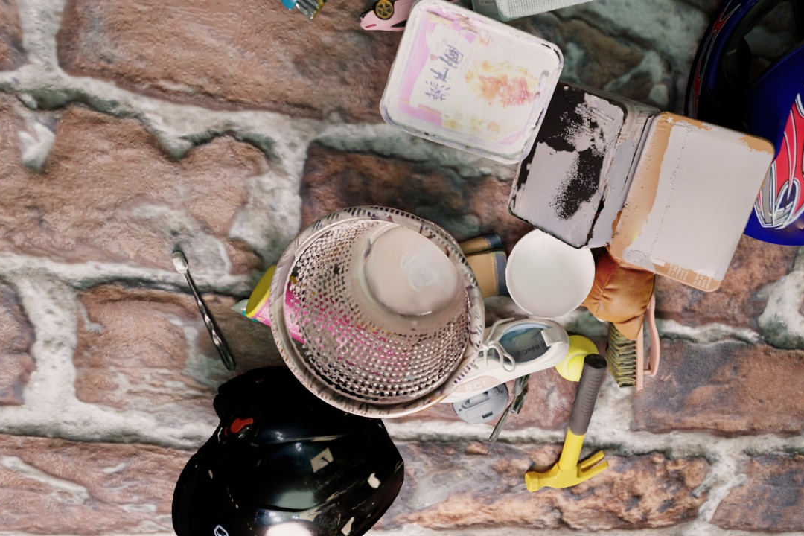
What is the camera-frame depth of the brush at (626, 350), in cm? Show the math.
Opposite edges: (651, 294), (651, 377)
Physical size across the view: about 12.0 cm
Size in pixels = 377 - 294 = 83 px
Focal length: about 680 px
Depth = focal length * physical size / size in pixels = 680 * 12.0 / 83 = 98.3 cm
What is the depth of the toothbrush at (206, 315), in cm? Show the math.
Opposite edges: (174, 249), (233, 371)
Physical size across the view: about 17.1 cm
Size in pixels = sqrt((233 - 174)^2 + (371 - 249)^2) = 136 px
Depth = focal length * physical size / size in pixels = 680 * 17.1 / 136 = 85.5 cm
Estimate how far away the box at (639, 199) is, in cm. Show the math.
Opposite edges: (531, 146), (749, 219)
Physical size across the view: about 26.2 cm
Size in pixels = sqrt((749 - 531)^2 + (219 - 146)^2) = 230 px
Depth = focal length * physical size / size in pixels = 680 * 26.2 / 230 = 77.5 cm
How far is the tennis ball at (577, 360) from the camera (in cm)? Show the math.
Opposite edges: (588, 338), (561, 377)
Physical size across the view: about 6.7 cm
Size in pixels = sqrt((588 - 561)^2 + (377 - 338)^2) = 47 px
Depth = focal length * physical size / size in pixels = 680 * 6.7 / 47 = 96.9 cm
